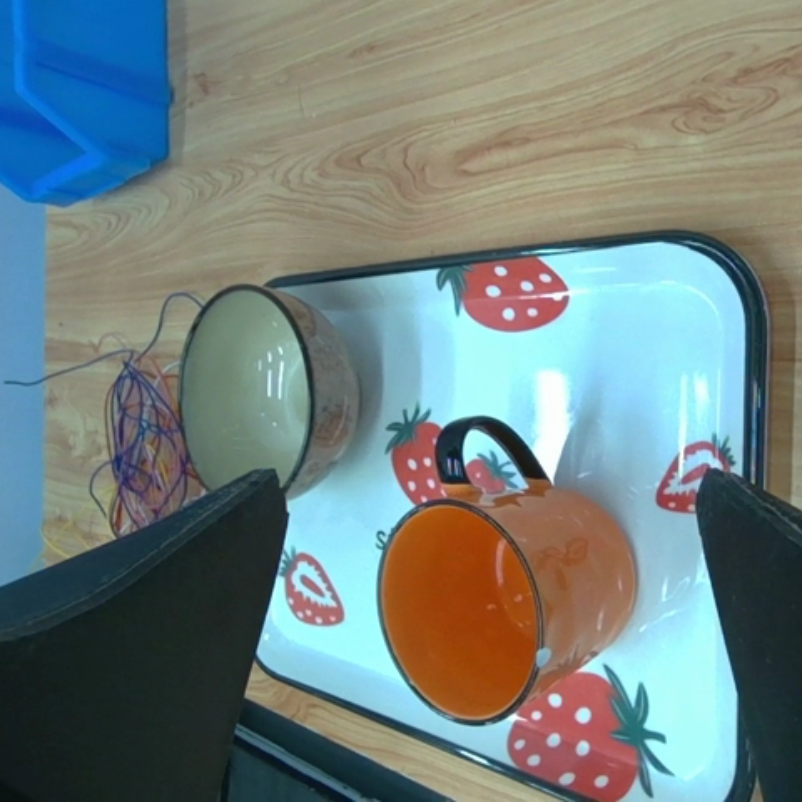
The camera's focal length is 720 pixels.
<question>Measured from the orange mug, is the beige bowl located at (266,368) up or down in the camera frame?</question>
<answer>up</answer>
<question>For the orange mug, the stationary target, which direction must the strawberry-print tray located at (592,341) be moved horizontally in the image?</question>
<answer>left</answer>
<question>For the beige bowl located at (266,368), the stationary target, which direction must the strawberry-print tray located at (592,341) be moved horizontally in the image?</question>
<answer>left</answer>
<question>The orange mug remains still. In the picture, must the strawberry-print tray located at (592,341) travel down or up to get to it?</question>
<answer>down</answer>
